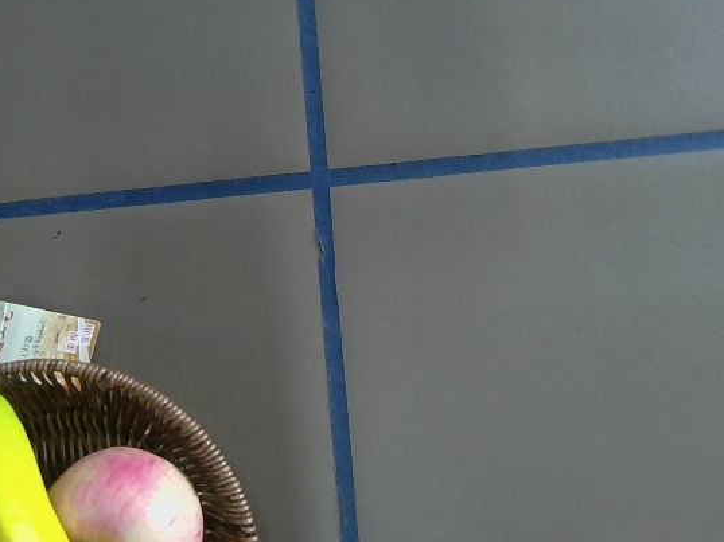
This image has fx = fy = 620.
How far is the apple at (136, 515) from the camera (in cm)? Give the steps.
True size ≈ 6.7 cm
Edges: (58, 515), (202, 515)
Apparent size = 202 - 58 = 144 px
Distance = focal length * true size / apparent size = 620 * 6.7 / 144 = 28.8 cm
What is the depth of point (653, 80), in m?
0.337
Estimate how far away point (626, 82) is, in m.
0.338
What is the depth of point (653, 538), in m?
0.341
